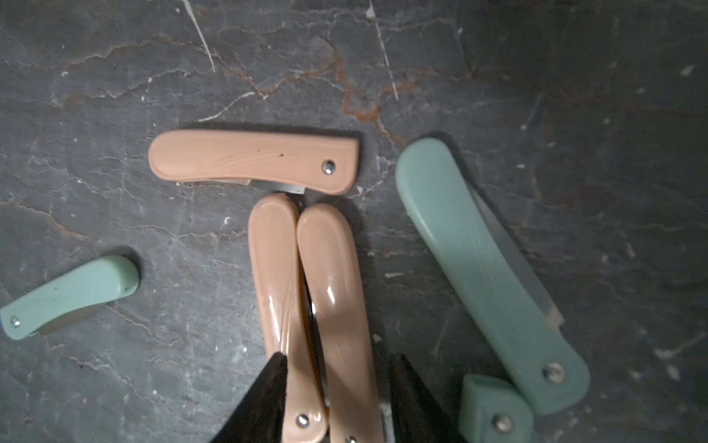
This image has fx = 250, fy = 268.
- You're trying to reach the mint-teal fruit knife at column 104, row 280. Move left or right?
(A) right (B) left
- B
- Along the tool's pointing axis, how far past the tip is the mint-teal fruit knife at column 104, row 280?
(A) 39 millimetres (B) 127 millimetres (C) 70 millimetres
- A
